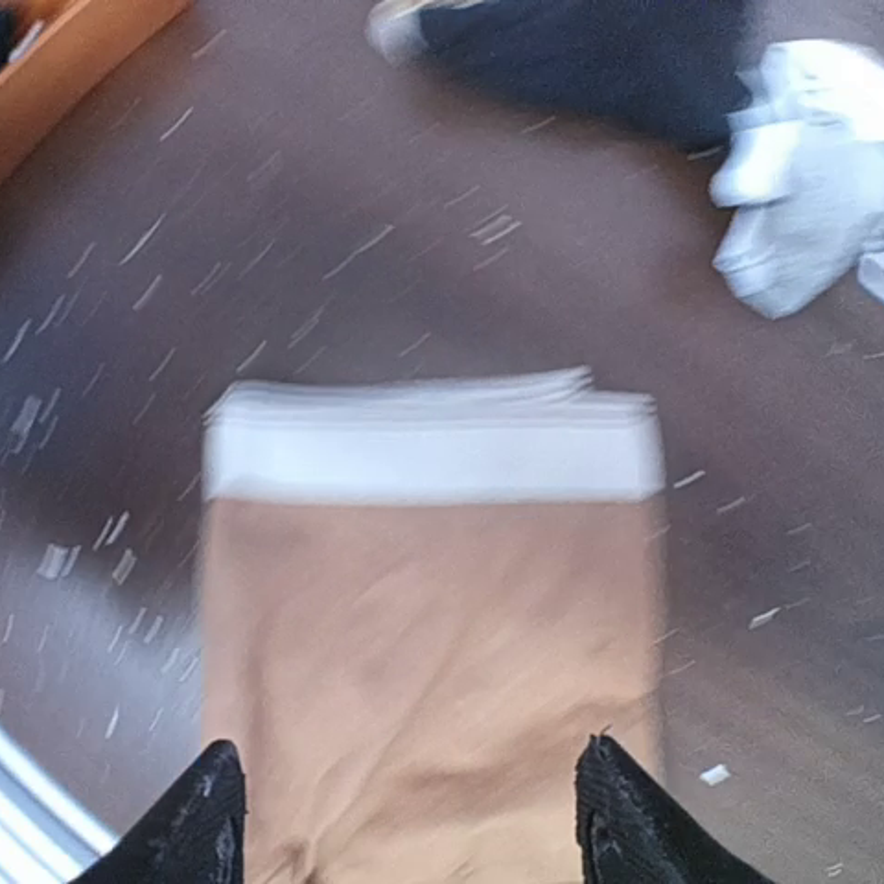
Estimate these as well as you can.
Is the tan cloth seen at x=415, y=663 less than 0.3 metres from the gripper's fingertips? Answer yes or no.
yes
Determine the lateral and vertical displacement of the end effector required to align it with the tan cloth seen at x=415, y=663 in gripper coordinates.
right: 0.004 metres and down: 0.081 metres
